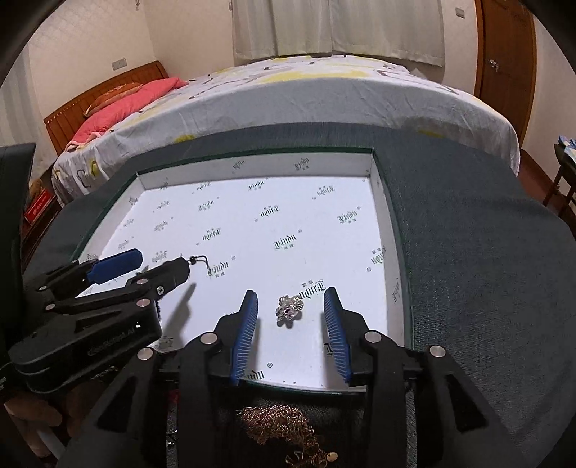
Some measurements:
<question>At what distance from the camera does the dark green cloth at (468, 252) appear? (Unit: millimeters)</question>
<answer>150 mm</answer>
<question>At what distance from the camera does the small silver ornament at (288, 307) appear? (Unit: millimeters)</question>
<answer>143 mm</answer>
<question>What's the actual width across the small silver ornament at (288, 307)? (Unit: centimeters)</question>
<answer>1.7 cm</answer>
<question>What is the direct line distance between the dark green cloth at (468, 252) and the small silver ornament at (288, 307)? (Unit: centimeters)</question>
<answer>16.3 cm</answer>
